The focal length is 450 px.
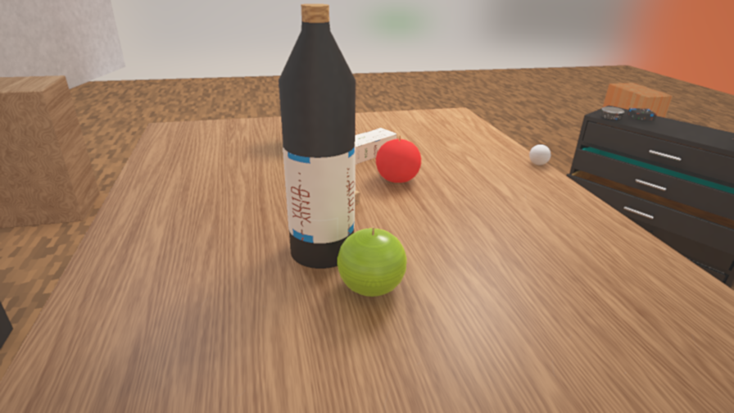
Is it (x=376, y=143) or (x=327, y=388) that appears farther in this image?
(x=376, y=143)

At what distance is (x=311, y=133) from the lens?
1.645 ft

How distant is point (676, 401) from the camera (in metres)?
0.420

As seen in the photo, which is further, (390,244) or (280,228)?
(280,228)

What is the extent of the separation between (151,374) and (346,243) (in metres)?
0.236

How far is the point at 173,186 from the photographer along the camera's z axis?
79.0cm

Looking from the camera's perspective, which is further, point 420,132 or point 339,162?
point 420,132

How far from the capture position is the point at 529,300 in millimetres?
543

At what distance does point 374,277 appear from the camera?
0.501m

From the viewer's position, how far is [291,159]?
1.733ft

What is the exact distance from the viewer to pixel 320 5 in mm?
474

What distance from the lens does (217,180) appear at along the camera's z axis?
81.4 cm

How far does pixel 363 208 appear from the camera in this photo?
28.91 inches

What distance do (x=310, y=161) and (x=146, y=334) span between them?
25.5 cm

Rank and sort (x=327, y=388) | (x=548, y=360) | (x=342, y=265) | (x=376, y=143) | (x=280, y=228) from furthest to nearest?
(x=376, y=143)
(x=280, y=228)
(x=342, y=265)
(x=548, y=360)
(x=327, y=388)

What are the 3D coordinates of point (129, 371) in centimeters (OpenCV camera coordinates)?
(-22.9, 15.9, 43.8)

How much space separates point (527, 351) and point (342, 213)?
259 millimetres

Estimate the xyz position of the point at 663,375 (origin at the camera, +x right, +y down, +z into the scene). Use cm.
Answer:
(29.3, 16.7, 44.7)

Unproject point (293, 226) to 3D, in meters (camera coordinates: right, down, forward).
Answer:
(-0.093, 0.025, 0.575)

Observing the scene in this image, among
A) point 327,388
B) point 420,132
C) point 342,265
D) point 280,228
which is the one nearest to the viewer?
point 327,388

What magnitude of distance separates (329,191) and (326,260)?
0.100 metres

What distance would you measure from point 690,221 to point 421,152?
1.306m

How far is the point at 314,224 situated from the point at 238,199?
248 mm
